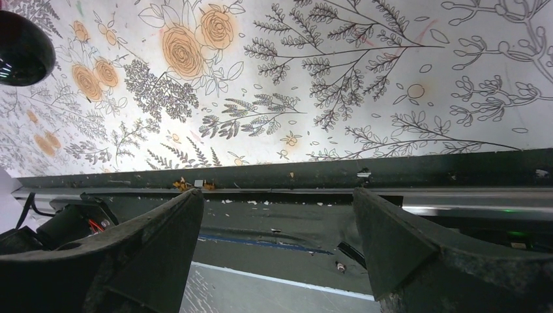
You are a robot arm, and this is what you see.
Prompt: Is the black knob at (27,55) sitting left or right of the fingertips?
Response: left

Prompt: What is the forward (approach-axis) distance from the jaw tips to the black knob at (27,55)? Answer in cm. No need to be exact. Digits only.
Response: 3

